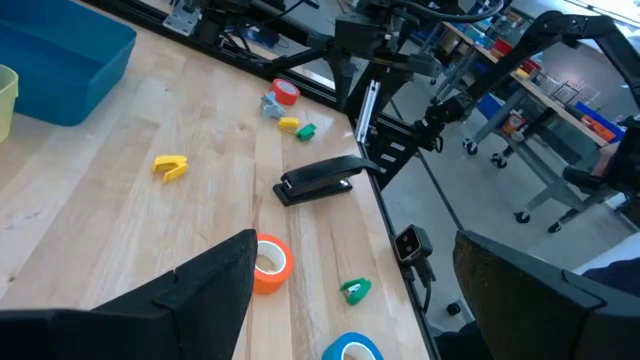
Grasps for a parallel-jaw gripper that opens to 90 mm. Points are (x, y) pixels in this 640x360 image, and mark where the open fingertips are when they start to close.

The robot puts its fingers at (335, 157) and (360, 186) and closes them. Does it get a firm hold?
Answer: No

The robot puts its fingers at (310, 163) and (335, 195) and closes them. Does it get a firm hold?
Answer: Yes

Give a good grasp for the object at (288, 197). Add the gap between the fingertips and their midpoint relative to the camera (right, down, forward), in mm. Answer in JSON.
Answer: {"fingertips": [[305, 163], [332, 198]], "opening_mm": 75, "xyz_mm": [-6, -4, 501]}

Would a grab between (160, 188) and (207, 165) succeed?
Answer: No

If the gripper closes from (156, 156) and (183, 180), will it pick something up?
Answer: Yes

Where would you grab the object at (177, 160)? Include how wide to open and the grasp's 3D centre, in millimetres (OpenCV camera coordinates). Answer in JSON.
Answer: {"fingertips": [[144, 181], [191, 157]], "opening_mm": 77, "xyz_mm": [-189, -18, 399]}

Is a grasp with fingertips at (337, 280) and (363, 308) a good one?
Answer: Yes

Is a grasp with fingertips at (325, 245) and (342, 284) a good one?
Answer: No

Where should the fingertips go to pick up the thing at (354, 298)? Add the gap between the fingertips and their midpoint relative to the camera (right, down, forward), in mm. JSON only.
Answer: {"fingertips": [[348, 277], [362, 311]], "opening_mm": 46, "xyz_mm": [41, 138, 403]}

